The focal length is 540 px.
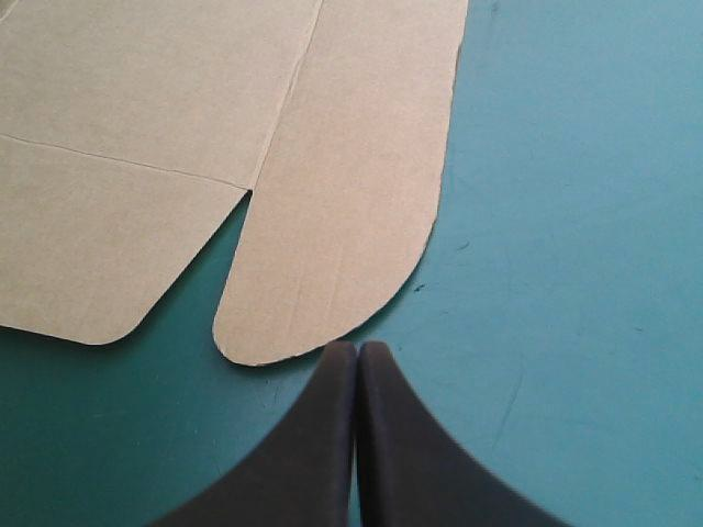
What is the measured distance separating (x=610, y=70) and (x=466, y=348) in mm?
194

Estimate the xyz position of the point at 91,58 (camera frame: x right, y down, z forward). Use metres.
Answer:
(-0.150, -0.104, 0.317)

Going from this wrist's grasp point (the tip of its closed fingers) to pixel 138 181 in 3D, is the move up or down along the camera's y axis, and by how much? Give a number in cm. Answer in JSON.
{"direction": "up", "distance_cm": 6.1}

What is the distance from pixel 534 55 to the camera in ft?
1.06

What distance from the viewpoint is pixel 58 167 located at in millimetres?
282

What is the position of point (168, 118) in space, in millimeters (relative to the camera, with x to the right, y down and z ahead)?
(-98, -65, 295)

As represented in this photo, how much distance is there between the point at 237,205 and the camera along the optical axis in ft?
0.89

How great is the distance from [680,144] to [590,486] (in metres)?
0.19

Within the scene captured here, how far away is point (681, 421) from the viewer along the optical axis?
22.9cm

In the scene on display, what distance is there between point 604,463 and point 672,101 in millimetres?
205

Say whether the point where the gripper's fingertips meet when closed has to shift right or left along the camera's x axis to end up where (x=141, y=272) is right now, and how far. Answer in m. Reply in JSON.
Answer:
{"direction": "left", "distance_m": 0.101}

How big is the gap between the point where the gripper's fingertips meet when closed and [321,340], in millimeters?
118

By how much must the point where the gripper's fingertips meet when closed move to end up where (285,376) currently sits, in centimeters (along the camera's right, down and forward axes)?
(-2.9, 2.7, 11.0)

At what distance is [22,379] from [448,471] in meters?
0.23

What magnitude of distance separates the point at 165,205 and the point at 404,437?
0.22 metres

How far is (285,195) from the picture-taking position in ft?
0.90

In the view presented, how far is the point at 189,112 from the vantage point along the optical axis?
29.7 cm

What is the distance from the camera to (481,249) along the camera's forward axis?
10.48 inches

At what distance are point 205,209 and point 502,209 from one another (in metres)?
0.15

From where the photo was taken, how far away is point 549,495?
21.6cm

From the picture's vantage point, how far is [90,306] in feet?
0.83

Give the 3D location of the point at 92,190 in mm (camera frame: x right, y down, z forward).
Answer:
(-130, -24, 276)
